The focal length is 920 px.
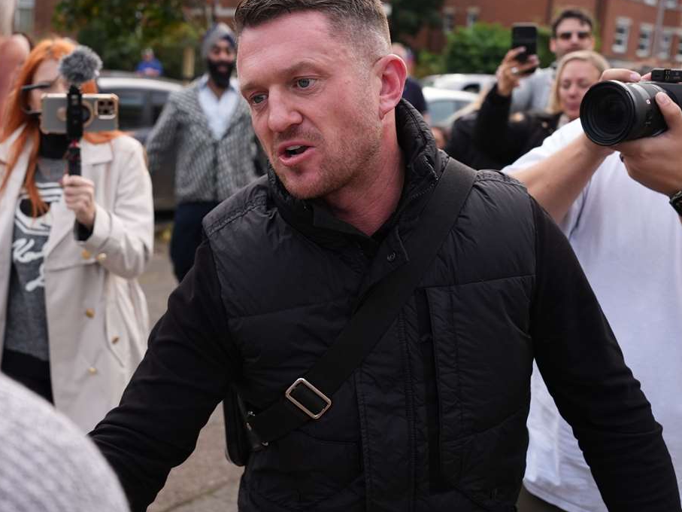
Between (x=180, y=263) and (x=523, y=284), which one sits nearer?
(x=523, y=284)

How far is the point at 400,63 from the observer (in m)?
2.18

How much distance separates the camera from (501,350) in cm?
201

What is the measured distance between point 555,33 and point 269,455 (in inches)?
176

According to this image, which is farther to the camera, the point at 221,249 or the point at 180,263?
the point at 180,263

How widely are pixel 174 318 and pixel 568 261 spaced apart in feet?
2.95

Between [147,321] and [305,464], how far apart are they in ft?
6.65

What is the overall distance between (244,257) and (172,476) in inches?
122

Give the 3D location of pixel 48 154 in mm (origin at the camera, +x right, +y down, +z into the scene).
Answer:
(-1136, -393, 3514)

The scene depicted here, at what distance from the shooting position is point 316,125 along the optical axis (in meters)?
2.03

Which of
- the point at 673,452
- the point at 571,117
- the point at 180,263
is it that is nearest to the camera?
the point at 673,452

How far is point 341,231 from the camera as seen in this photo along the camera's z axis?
78.0 inches

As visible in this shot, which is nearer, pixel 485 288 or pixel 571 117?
pixel 485 288

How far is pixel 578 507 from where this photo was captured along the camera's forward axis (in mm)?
2651

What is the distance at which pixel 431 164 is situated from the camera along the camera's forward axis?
2092 mm

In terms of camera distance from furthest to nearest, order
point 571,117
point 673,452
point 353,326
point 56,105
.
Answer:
point 571,117, point 56,105, point 673,452, point 353,326

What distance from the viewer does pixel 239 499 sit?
87.4 inches

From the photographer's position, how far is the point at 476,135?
16.6 ft

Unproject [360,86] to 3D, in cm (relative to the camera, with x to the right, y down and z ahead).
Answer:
(4, -38, 207)

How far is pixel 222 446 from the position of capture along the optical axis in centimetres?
529

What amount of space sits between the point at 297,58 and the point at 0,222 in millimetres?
1868

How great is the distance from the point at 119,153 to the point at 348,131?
1.87m

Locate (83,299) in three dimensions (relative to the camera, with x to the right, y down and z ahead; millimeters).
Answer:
(-977, 165, 3459)
